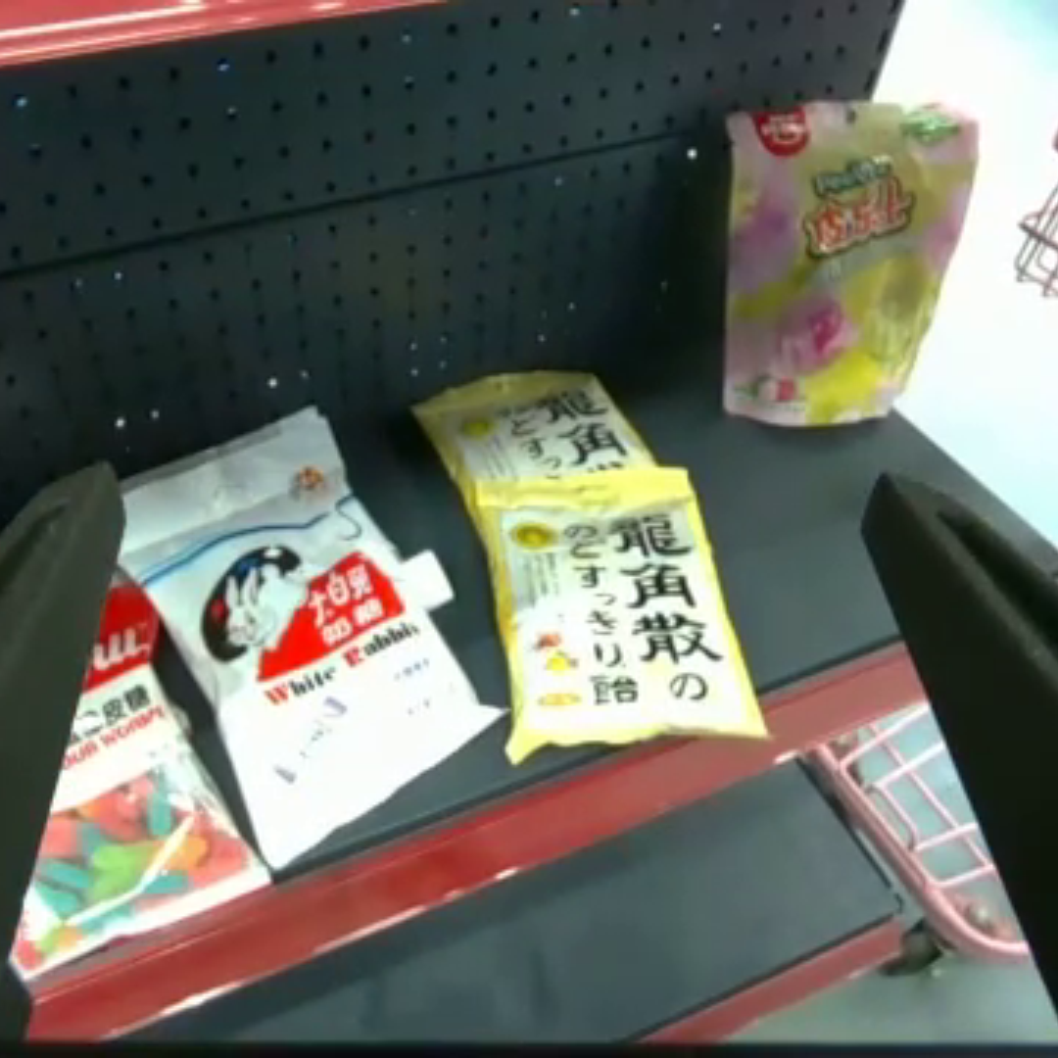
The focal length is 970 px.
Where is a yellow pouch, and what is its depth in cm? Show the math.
Location: (627, 671)
Opposite edges: (501, 625), (722, 596)
Size in pixels = √((722 - 501)² + (625 - 596)²) = 223 px
Real size ≈ 12.4 cm
Distance = focal length · real size / size in pixels = 970 · 12.4 / 223 = 53.9 cm
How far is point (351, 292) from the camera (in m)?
0.585
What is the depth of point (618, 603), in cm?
52.5
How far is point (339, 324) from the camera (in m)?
0.598
